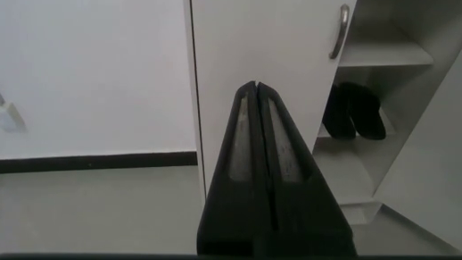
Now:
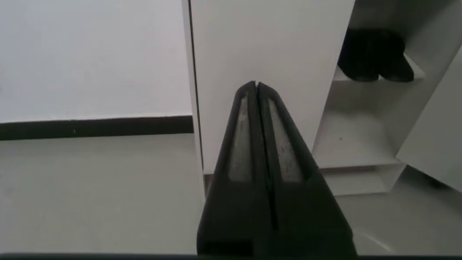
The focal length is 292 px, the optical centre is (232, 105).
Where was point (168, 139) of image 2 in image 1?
[174, 171]
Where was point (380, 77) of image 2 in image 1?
[357, 134]
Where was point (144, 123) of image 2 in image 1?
[153, 158]
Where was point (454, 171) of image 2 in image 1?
[420, 213]
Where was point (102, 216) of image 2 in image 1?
[118, 245]
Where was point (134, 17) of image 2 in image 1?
[146, 75]
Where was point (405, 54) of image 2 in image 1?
[380, 110]
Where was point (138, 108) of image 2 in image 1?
[148, 145]
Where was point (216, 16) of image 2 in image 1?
[218, 108]
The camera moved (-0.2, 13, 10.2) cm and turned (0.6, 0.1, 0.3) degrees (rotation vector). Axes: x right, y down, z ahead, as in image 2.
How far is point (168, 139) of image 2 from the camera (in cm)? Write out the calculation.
Same point in image 1: (174, 171)
Lens distortion: small
Corrected for the turn = (174, 171) rotated by (-0.6, -0.1, -0.3) degrees = (174, 175)
Parallax in y = 175 - 139 = 36 px
Pixels from centre = 175 - 105 = 70 px
Depth = (focal length · move down - pixels from centre · move ahead) / parallax = (292 · 13 - 70 · 10.2) / 36 = (3796 - 714) / 36 = 3082 / 36 = 85.6 cm
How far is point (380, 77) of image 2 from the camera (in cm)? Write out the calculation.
Same point in image 1: (357, 134)
Lens distortion: small
Corrected for the turn = (357, 134) rotated by (-0.6, -0.1, -0.3) degrees = (357, 136)
Parallax in y = 136 - 77 = 59 px
Pixels from centre = 136 - 105 = 31 px
Depth = (focal length · move down - pixels from centre · move ahead) / parallax = (292 · 13 - 31 · 10.2) / 59 = (3796 - 316.2) / 59 = 3479.8 / 59 = 59.0 cm
